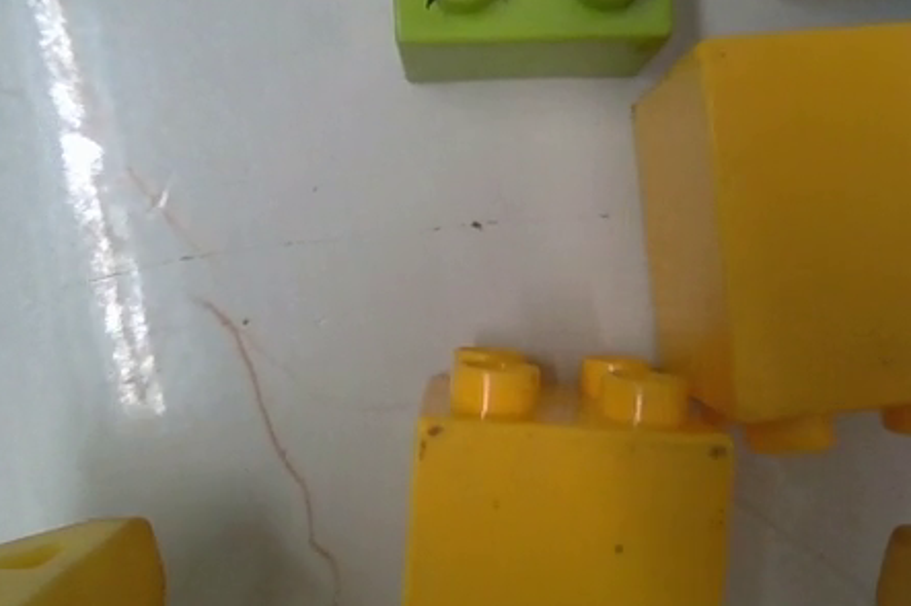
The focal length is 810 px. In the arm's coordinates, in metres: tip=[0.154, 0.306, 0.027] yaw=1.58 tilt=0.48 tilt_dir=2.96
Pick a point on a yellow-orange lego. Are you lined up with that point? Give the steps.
Yellow-orange lego: pixel (568, 508)
Where the gripper would land: (523, 561)
Offset right in the image ~ 0.003 m
Offset up in the image ~ 0.010 m
Image right, in the arm's axes = (cos(yaw), sin(yaw)) = (cos(1.58), sin(1.58)) = (-0.009, 1.000)
Image up, in the arm's axes = (-sin(yaw), cos(yaw)) = (-1.000, -0.009)
Move = offset right * image right + offset up * image up = 0.003 * (-0.009, 1.000) + 0.010 * (-1.000, -0.009) = (-0.010, 0.003) m
Goal = tip + move = (0.154, 0.306) + (-0.010, 0.003) = (0.144, 0.309) m
Distance to move = sqrt((-0.010)**2 + 0.003**2) = 0.010 m
Lined up (within 0.02 m)? 0.010 < 0.02, so yes
